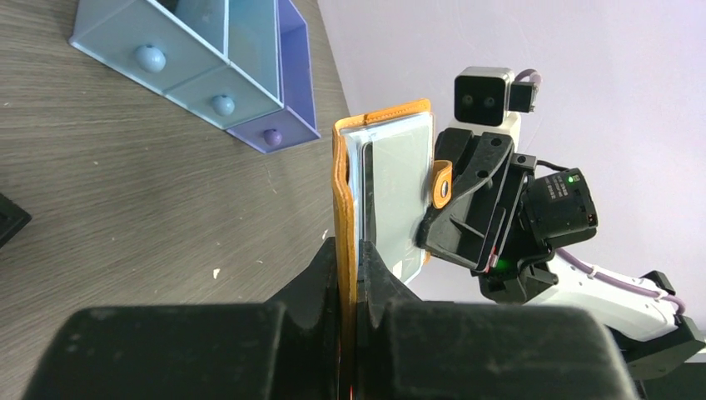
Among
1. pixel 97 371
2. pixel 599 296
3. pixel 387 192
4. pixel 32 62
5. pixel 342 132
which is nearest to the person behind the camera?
pixel 97 371

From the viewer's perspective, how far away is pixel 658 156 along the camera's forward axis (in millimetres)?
661

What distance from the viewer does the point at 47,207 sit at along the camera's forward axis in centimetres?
21.0

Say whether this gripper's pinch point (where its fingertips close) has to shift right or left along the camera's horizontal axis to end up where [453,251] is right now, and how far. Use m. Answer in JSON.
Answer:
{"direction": "right", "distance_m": 0.071}

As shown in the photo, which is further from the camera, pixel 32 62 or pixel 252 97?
pixel 252 97

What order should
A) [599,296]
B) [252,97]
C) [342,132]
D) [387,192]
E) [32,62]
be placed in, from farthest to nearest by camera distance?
[599,296] → [252,97] → [32,62] → [387,192] → [342,132]

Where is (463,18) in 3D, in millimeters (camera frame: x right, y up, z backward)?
(214, 352, -693)

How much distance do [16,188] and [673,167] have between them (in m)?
0.910

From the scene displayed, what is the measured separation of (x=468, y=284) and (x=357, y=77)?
52.6 centimetres

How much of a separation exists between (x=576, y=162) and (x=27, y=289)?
806mm

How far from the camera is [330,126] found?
0.658m

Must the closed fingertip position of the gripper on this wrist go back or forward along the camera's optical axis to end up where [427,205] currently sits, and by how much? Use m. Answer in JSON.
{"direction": "forward", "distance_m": 0.051}

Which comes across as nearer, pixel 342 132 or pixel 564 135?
pixel 342 132

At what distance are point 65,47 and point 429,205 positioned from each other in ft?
0.863

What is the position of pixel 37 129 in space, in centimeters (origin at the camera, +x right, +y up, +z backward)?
(-19.0, 4.3, -21.4)

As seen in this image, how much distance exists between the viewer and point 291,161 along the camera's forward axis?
0.493 metres

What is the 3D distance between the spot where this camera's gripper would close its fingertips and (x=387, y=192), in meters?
0.031

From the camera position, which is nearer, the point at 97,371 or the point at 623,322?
the point at 97,371

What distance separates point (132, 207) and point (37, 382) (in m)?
0.267

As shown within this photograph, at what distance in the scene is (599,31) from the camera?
0.640 m

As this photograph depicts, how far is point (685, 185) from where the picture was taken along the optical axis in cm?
66.1

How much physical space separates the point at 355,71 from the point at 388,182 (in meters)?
0.667

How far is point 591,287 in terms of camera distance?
15.38 inches

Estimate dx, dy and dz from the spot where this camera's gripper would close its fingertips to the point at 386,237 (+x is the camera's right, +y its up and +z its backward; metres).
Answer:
(0.019, 0.001, -0.022)

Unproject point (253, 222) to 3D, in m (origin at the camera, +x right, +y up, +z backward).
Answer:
(-0.107, -0.023, -0.387)

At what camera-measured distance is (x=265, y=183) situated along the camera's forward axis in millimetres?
425

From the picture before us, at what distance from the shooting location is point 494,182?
25.9cm
